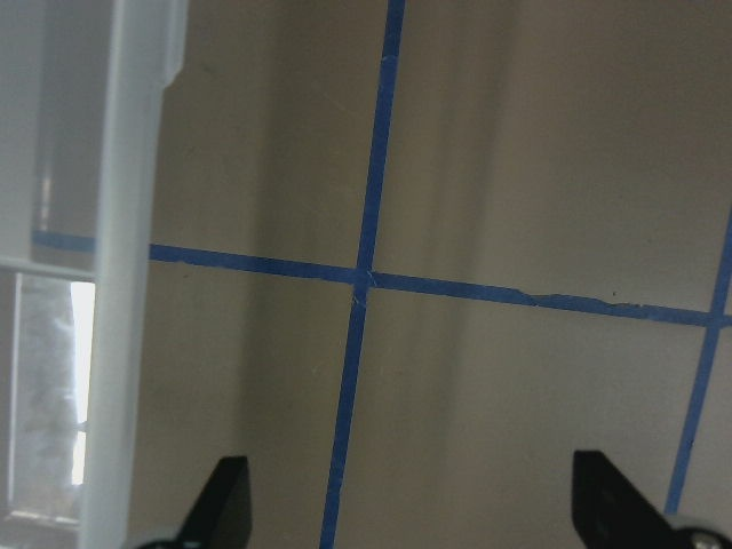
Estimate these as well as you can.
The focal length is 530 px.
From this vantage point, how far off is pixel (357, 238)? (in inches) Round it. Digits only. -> 13
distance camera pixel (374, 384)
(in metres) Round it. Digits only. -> 0.35
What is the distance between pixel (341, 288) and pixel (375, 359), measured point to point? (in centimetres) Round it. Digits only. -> 5
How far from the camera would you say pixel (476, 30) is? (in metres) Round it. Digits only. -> 0.32
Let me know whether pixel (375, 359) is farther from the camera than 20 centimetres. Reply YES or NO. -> YES
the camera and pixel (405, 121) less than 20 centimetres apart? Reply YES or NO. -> NO
